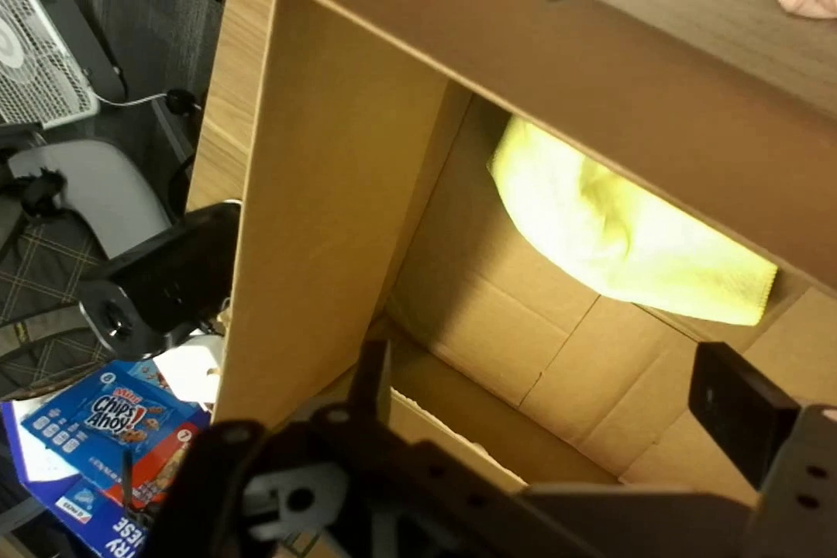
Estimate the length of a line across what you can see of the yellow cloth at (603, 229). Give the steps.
True span ~ 21.5 cm
Endpoints: (490, 164), (758, 320)
Span in the image = sqrt((758 - 490)**2 + (320 - 164)**2) = 310 px
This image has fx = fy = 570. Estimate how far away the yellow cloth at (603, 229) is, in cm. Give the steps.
Depth = focal length * true span / span in the image = 570 * 21.5 / 310 = 39.5 cm
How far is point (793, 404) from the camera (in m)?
0.127
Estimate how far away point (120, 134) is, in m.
1.769
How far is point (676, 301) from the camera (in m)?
0.378
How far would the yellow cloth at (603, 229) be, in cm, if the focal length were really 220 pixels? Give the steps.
Depth = focal length * true span / span in the image = 220 * 21.5 / 310 = 15.3 cm
